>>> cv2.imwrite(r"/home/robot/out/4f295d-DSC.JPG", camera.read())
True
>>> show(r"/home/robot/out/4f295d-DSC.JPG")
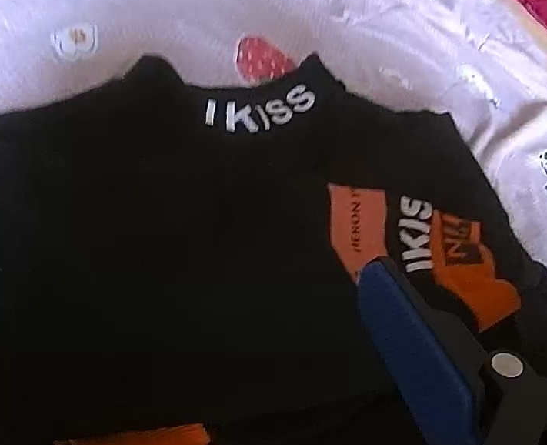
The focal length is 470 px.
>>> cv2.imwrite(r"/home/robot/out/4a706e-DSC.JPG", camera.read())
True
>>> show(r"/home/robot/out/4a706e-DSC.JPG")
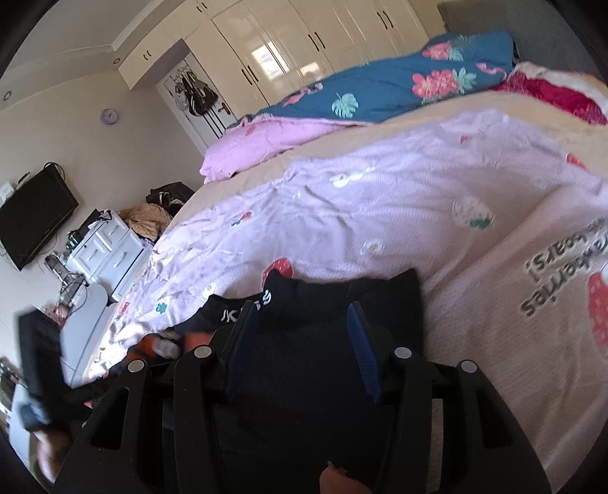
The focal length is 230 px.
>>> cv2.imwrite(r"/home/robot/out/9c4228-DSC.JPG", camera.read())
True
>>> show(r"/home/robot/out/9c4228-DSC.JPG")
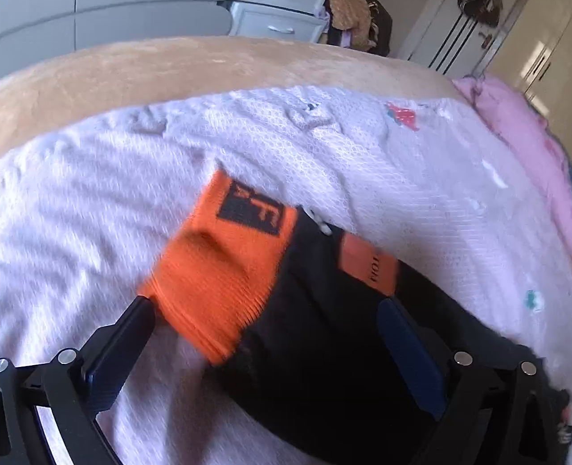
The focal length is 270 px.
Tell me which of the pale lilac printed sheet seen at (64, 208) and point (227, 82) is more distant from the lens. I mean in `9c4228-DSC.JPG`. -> Point (227, 82)
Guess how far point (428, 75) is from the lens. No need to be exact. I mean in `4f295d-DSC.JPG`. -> 0.48 m
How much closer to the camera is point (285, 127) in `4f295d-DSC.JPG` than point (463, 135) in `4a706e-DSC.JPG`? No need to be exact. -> 0.06 m
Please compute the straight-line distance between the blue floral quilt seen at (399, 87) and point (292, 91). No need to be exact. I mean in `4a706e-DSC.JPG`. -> 1.86 m
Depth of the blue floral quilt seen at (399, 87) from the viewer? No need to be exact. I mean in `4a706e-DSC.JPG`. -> 0.65 m
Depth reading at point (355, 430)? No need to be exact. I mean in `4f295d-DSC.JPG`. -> 0.21 m
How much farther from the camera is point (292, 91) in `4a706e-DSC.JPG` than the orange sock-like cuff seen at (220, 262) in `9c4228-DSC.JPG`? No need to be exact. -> 1.96 m
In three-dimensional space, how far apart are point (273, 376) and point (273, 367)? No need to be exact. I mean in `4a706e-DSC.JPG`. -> 0.01 m
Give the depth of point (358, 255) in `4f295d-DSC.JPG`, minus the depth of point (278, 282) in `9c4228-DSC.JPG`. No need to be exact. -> 0.15 m
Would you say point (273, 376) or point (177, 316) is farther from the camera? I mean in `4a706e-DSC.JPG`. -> Point (177, 316)
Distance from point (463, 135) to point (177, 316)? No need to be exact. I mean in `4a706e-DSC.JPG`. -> 0.72 m
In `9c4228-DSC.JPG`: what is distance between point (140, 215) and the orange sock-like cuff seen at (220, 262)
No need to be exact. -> 0.05 m
